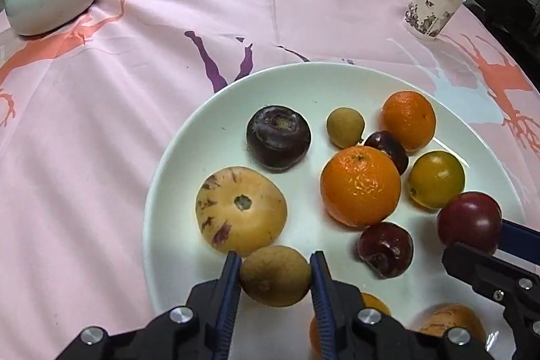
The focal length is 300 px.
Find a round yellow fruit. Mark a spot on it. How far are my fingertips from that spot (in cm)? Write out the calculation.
Where the fingertips would meet: at (273, 261), depth ≈ 13.1 cm
Round yellow fruit: at (240, 209), depth ≈ 14.0 cm
Forward = object depth - fingertip depth = 14.0 - 13.1 = 0.9 cm
Right of the fingertips ≈ -1.6 cm
Down from the fingertips ≈ -2.2 cm
Straight-line distance = √(forward² + right² + down²) = √(0.9² + (-1.6)² + (-2.2)²) = 2.9 cm
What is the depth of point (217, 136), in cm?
17.7
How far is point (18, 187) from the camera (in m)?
0.161
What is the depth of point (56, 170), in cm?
17.3
